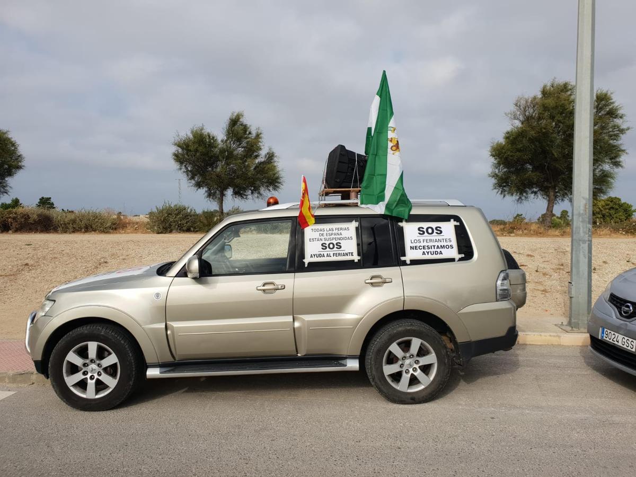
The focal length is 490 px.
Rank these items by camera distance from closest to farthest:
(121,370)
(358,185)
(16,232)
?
1. (121,370)
2. (358,185)
3. (16,232)

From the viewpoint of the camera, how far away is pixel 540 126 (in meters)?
23.3

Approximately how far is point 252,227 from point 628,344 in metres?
3.81

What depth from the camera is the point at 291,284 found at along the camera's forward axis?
15.1 ft

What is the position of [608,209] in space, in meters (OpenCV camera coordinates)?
(16.01, -1.59, 27.06)

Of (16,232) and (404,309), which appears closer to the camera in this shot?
(404,309)

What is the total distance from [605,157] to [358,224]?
22.8 meters

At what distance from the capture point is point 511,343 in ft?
15.9

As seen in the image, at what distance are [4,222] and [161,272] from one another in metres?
16.2

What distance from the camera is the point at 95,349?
453 centimetres

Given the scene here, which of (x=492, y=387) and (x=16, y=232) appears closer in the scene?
(x=492, y=387)

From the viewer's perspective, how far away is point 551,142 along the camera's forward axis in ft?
75.6

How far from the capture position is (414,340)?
4.61 meters

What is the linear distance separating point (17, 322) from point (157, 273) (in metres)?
4.85

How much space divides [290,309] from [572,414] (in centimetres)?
272

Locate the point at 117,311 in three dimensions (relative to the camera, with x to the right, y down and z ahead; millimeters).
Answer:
(-1842, 671, 4516)

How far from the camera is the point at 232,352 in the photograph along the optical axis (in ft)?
15.1

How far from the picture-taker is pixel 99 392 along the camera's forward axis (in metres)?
4.60

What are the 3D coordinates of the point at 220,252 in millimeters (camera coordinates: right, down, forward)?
(-964, 139, 4859)

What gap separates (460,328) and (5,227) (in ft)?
60.8

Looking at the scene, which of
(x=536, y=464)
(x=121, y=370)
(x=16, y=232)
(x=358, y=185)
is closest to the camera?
(x=536, y=464)

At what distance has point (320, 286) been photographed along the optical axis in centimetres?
461
